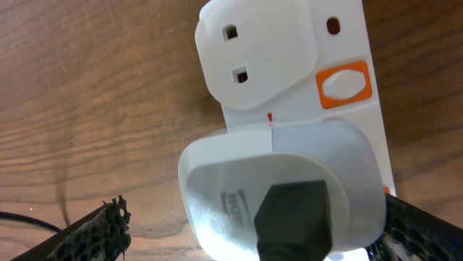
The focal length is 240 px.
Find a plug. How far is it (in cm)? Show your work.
Location: (256, 43)
Endpoints: (199, 55), (317, 55)
Size in the image = 317 - 199 = 118 px
True size ≈ 5.0 cm
Distance = focal length · true size / size in the image = 240 · 5.0 / 118 = 10.2 cm
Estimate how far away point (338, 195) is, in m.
0.069
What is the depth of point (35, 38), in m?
0.167
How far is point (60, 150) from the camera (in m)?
0.180
